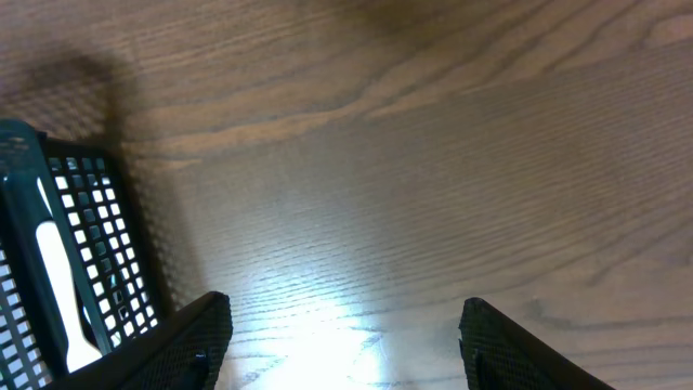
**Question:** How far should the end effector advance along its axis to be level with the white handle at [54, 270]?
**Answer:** 6.5 in ahead.

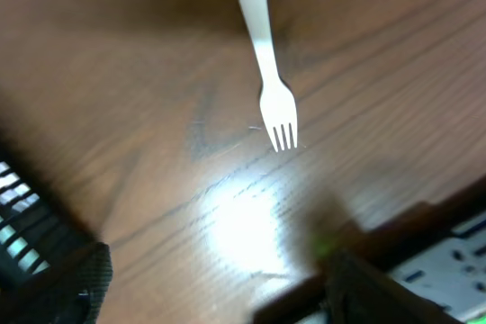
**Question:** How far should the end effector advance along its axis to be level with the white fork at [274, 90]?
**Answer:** 6.2 in ahead.

